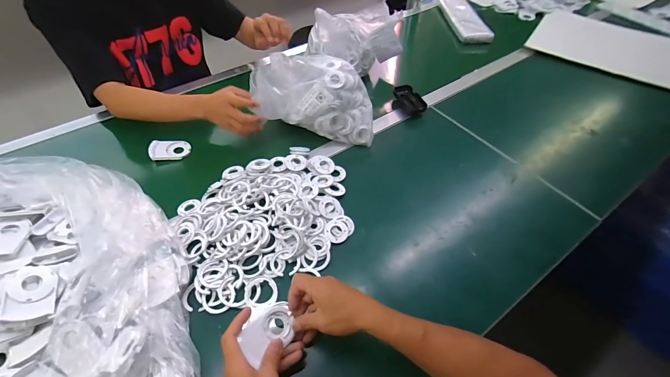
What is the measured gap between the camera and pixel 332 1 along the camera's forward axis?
2.362 meters

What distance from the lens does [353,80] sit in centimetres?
71.8

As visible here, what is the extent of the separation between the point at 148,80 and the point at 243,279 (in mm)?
654

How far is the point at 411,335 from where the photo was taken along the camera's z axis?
1.303 ft

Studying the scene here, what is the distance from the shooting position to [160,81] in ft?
2.914

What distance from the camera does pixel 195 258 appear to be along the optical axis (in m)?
0.550

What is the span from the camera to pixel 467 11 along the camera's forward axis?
116.9cm

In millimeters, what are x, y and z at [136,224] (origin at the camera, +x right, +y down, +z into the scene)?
(-315, 56, 504)

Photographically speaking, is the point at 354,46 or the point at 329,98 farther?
the point at 354,46

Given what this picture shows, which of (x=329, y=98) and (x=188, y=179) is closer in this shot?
(x=329, y=98)

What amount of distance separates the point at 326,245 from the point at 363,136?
11.35 inches

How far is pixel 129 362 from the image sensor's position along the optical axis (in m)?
0.390

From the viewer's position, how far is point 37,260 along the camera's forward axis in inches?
20.04

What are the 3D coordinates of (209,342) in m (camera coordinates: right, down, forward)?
(-0.188, 0.231, 0.474)

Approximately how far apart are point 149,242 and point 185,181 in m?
0.752

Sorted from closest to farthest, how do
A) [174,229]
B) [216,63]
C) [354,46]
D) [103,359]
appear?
[103,359] < [174,229] < [354,46] < [216,63]

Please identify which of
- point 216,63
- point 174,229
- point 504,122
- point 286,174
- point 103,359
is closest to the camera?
point 103,359

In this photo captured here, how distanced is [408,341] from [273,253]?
269mm

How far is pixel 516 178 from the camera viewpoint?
0.679m

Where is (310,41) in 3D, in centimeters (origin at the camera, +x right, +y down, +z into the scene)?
(-6.7, -40.5, 87.1)

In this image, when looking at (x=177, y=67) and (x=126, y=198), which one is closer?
(x=126, y=198)

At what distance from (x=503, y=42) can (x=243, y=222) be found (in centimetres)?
104.7

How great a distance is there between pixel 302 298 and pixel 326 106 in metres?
0.406
